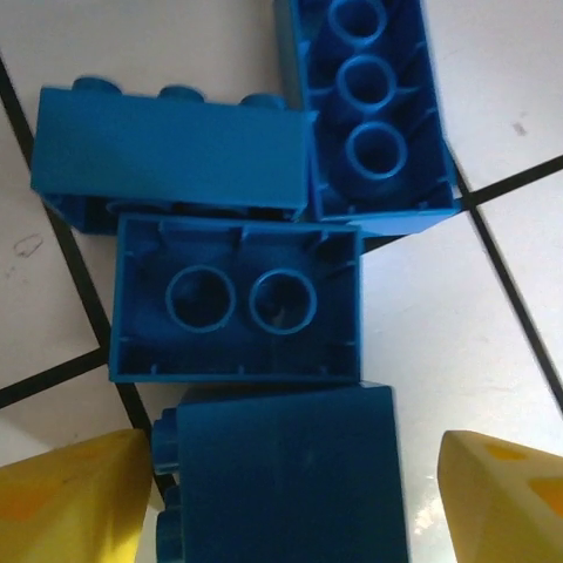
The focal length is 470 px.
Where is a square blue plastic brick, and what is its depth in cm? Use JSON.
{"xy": [224, 299], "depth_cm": 9.2}
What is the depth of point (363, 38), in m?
0.109
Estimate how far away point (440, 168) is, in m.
0.100
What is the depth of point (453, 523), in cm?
8.7
